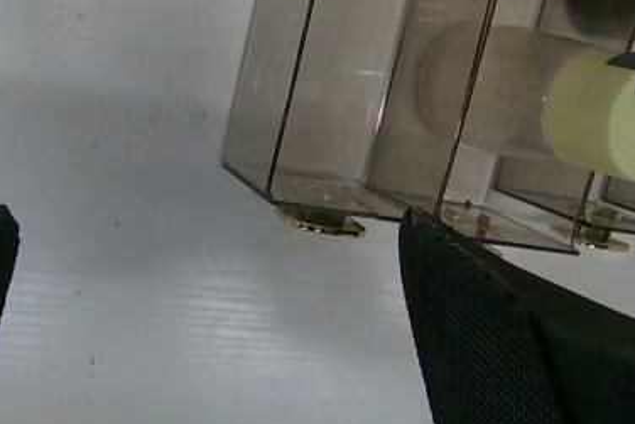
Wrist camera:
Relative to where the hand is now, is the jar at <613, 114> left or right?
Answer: right
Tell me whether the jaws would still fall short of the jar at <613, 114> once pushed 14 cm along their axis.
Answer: no
